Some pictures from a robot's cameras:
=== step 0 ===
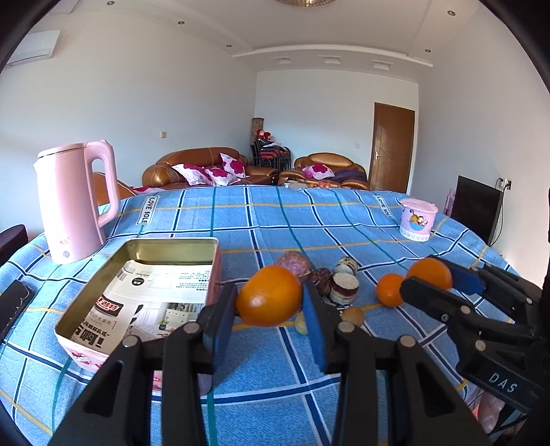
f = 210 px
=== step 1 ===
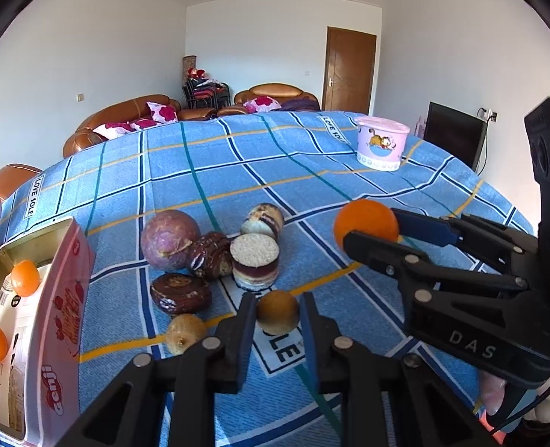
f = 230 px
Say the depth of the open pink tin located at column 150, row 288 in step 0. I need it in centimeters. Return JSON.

{"estimate_cm": 23.8}

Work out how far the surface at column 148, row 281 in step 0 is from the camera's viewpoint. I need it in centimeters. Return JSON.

{"estimate_cm": 25.0}

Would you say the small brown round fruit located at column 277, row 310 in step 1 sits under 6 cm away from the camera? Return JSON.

{"estimate": false}

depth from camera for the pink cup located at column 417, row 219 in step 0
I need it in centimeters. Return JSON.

{"estimate_cm": 39.5}

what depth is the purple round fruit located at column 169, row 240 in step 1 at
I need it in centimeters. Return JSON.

{"estimate_cm": 14.7}

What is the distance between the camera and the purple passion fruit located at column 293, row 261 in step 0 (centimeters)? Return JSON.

{"estimate_cm": 24.7}

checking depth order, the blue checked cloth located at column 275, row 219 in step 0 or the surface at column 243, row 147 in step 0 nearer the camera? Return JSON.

{"estimate": "blue checked cloth located at column 275, row 219 in step 0"}

